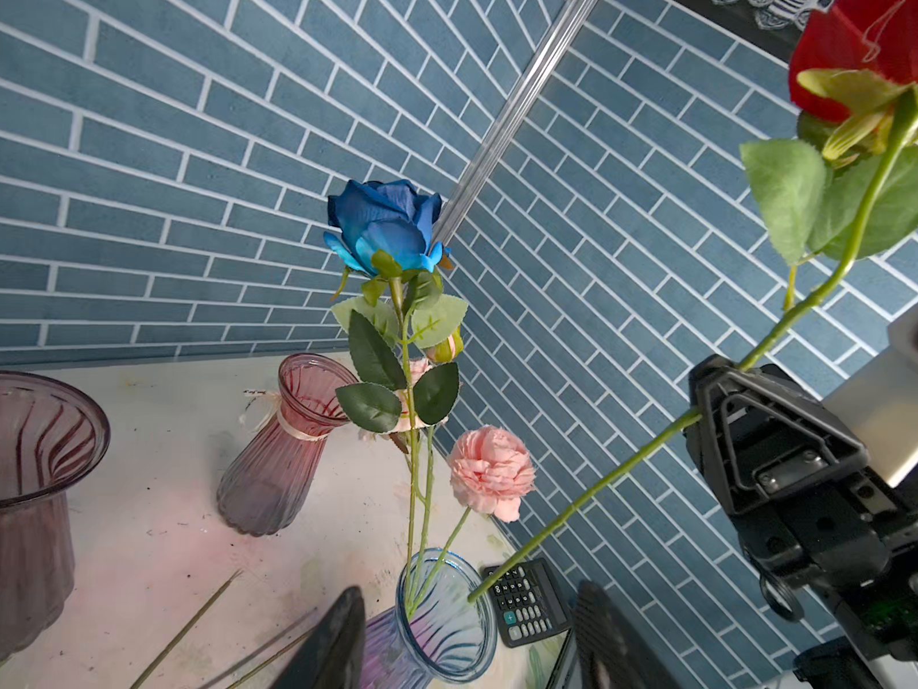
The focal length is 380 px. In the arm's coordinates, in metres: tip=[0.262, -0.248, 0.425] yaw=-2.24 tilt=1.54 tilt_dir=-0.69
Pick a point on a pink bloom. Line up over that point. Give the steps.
Pink bloom: at (490, 471)
Spot straight below the gripper: below the picture
Gap right in the picture ≈ 0.084 m
Gap up in the picture ≈ 0.175 m
Picture right, in the arm's axes = (cos(yaw), sin(yaw)) = (cos(-2.24), sin(-2.24)) = (-0.620, -0.784)
Picture up, in the arm's axes = (-sin(yaw), cos(yaw)) = (0.784, -0.620)
Move = gap right × picture right + gap up × picture up = 0.084 × (-0.620, -0.784) + 0.175 × (0.784, -0.620) = (0.085, -0.174) m
Target = tip + move = (0.262, -0.248) + (0.085, -0.174) = (0.347, -0.422) m
Length of the move = √(0.085² + (-0.174)²) = 0.194 m
Lined up already (within 0.02 m)? 0.194 ≥ 0.02, so no
